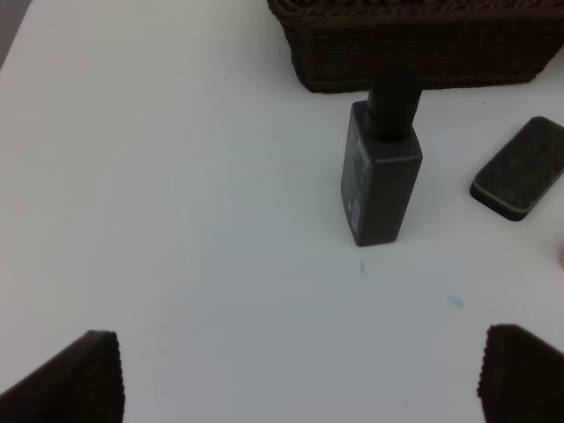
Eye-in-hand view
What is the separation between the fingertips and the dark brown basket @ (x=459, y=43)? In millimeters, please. 413 mm
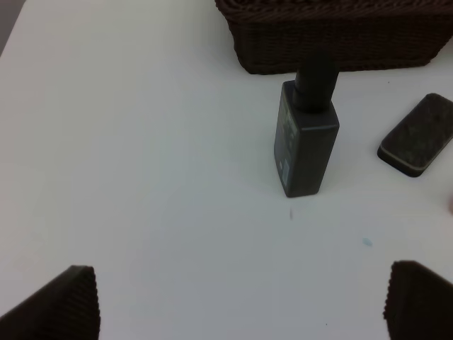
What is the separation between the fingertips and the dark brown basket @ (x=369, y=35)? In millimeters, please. 414 mm
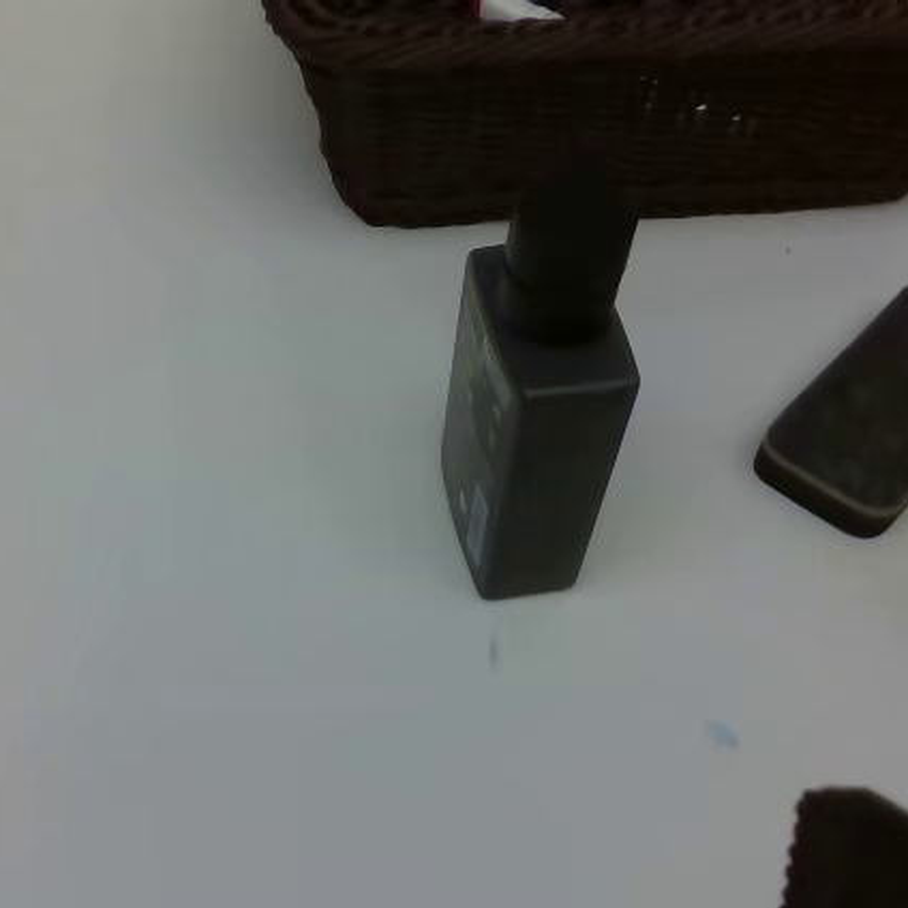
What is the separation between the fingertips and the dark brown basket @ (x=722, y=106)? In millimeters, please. 412 mm
